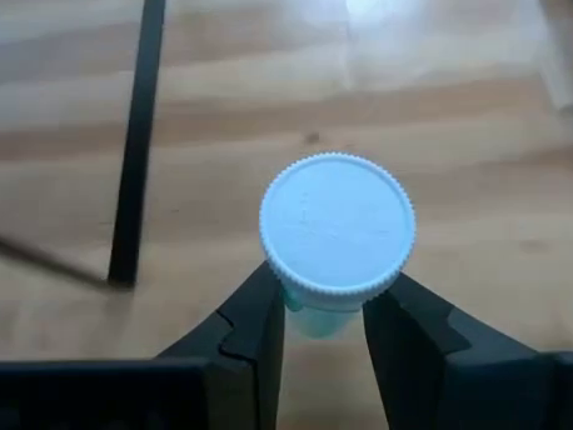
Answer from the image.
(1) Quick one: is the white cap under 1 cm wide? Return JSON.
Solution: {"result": false}
